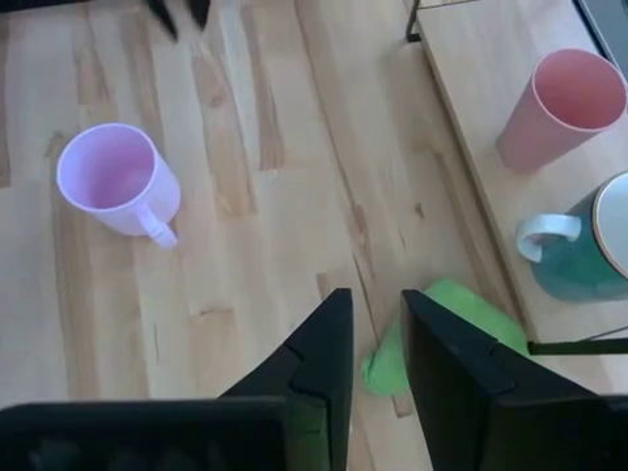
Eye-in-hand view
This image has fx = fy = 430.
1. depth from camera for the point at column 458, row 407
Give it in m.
~0.070 m
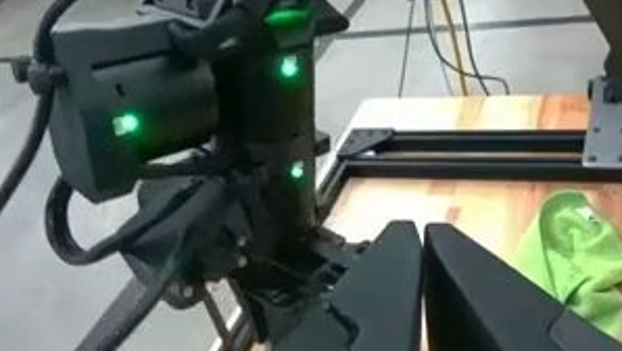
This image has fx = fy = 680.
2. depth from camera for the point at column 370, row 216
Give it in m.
~0.760 m
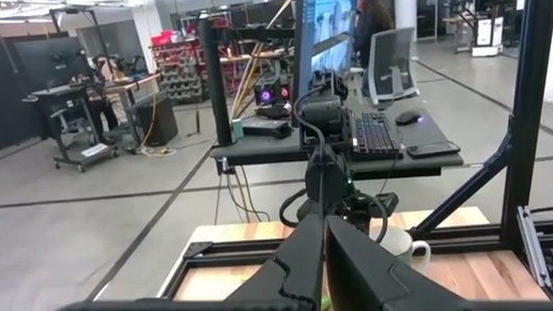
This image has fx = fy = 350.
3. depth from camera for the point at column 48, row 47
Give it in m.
~4.319 m
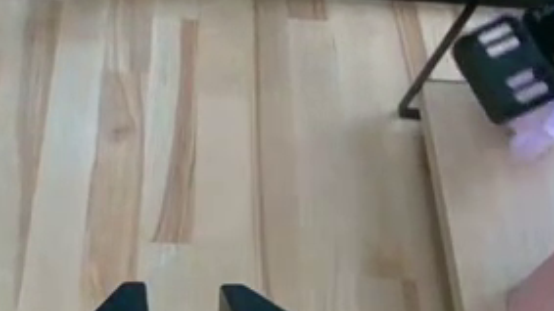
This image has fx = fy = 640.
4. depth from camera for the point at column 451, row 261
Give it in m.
~0.506 m
